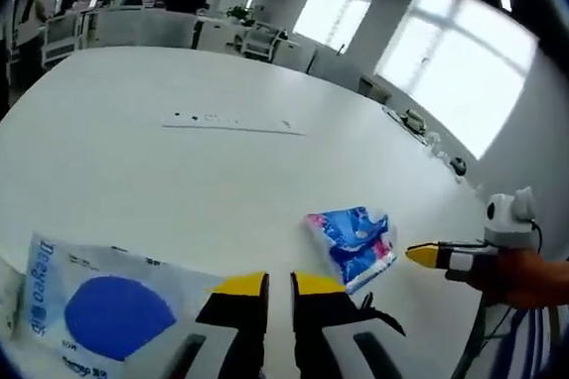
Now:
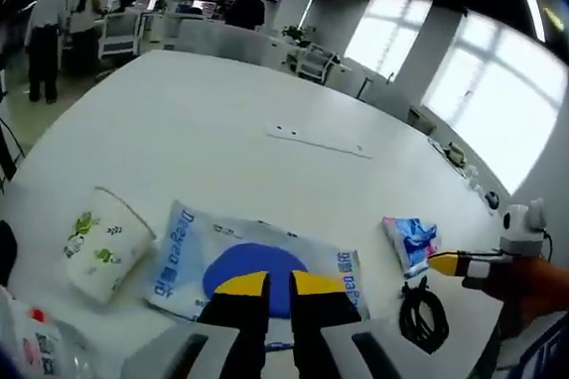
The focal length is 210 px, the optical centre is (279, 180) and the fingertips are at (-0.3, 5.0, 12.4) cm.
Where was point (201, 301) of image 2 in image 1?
[67, 341]
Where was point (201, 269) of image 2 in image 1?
[62, 306]
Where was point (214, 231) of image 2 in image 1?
[71, 263]
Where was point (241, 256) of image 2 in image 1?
[98, 291]
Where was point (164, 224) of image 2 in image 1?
[26, 260]
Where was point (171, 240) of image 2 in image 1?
[32, 277]
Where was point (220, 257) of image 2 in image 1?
[76, 293]
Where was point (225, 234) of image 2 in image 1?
[82, 266]
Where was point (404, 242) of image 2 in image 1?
[333, 252]
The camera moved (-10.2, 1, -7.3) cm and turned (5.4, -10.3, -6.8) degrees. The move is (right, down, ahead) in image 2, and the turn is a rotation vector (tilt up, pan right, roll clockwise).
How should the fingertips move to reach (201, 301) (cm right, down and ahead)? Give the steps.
In image 1: (67, 341)
Lens distortion: too large to triangulate
Depth by eye ≈ 14.5 cm
Right of the camera ≈ -6.5 cm
Down from the camera ≈ 10.0 cm
Offset = (right, down, depth) - fingertips = (-6.5, 10.0, 14.5) - (-0.3, 5.0, 12.4) = (-6.2, 5.0, 2.1) cm
Is that point where the fingertips would close? no
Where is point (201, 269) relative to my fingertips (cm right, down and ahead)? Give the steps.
In image 1: (62, 306)
Lens distortion: too large to triangulate
Depth by eye ≈ 16.6 cm
Right of the camera ≈ -7.0 cm
Down from the camera ≈ 7.9 cm
Offset = (right, down, depth) - fingertips = (-7.0, 7.9, 16.6) - (-0.3, 5.0, 12.4) = (-6.7, 2.9, 4.2) cm
Is that point where the fingertips would close? no
